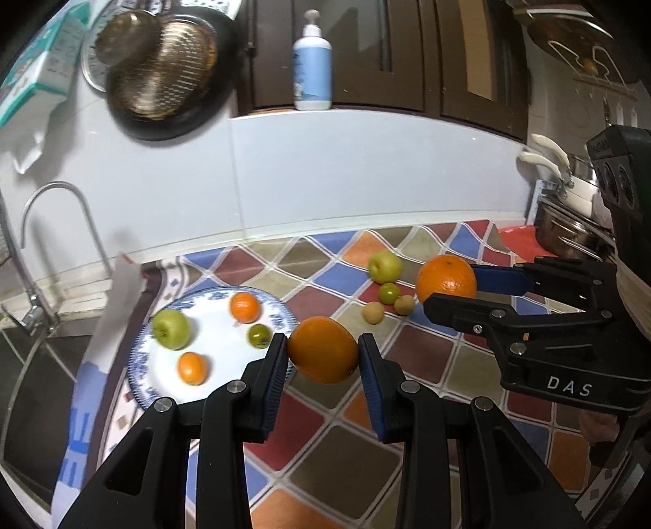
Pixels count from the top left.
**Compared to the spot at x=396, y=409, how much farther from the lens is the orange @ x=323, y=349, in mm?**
35

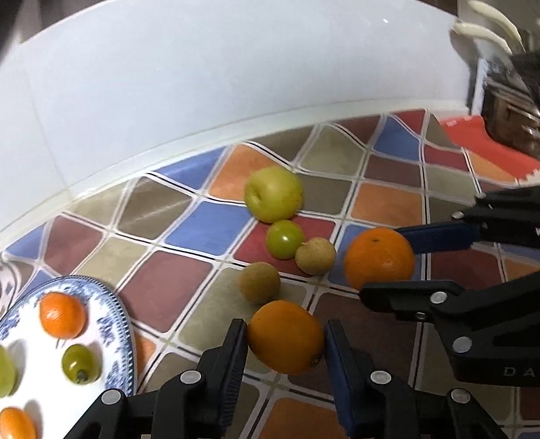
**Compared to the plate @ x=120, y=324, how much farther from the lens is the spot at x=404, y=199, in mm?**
97

